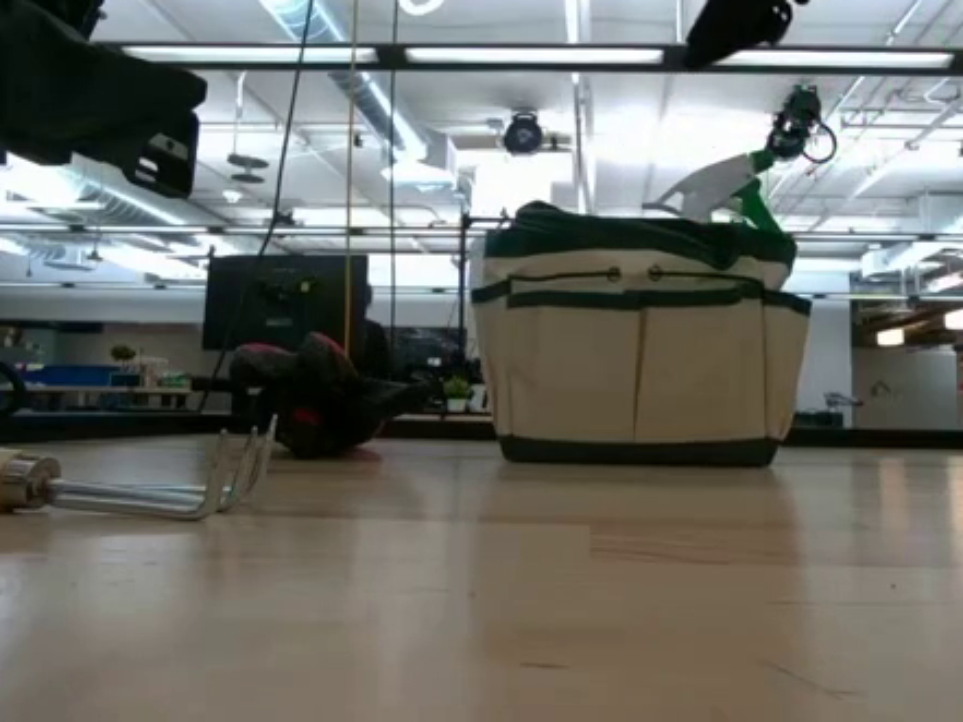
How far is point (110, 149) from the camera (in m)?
0.365
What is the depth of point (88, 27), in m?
0.399
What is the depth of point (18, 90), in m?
0.323
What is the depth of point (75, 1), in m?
0.381
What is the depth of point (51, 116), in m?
0.327
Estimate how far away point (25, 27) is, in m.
0.325
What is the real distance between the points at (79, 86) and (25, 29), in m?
0.030
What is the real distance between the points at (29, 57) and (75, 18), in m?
0.073
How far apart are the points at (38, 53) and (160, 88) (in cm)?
5.7
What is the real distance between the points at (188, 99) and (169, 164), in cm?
11.9
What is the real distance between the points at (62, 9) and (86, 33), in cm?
2.3
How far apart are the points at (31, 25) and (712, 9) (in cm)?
37.3
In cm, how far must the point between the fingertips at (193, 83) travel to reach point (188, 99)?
0.8
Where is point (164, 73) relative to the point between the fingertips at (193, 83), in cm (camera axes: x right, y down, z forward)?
-1.0, -0.3, -0.7
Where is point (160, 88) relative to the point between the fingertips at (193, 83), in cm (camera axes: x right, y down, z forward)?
-1.1, 0.5, -0.8
